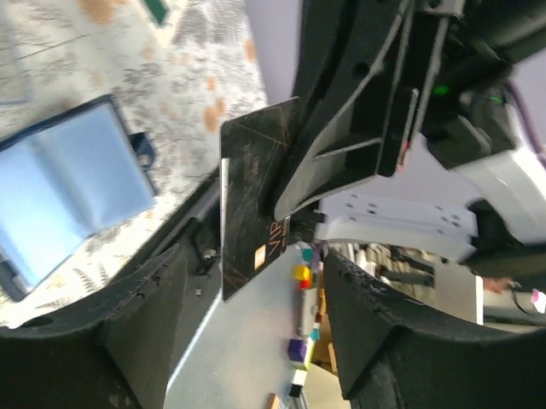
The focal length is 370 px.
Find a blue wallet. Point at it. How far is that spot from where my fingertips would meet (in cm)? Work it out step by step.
Where the fingertips would meet: pixel (252, 254), depth ≈ 14.9 cm
Blue wallet: pixel (55, 185), depth ≈ 29.3 cm
Ahead = object depth - fingertip depth = 29.3 - 14.9 = 14.4 cm
Right of the fingertips ≈ -16.0 cm
Down from the fingertips ≈ -3.7 cm
Straight-line distance = √(ahead² + right² + down²) = √(14.4² + (-16.0)² + (-3.7)²) = 21.8 cm
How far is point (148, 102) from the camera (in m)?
0.415
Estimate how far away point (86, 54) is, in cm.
33.8
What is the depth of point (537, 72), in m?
0.577
